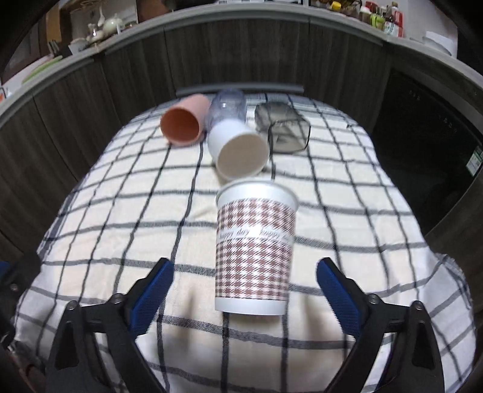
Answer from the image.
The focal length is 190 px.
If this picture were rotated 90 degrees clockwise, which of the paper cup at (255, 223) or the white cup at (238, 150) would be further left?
the paper cup
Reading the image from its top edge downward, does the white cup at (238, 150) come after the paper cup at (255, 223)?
no
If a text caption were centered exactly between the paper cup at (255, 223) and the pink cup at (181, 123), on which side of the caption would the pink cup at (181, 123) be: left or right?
left
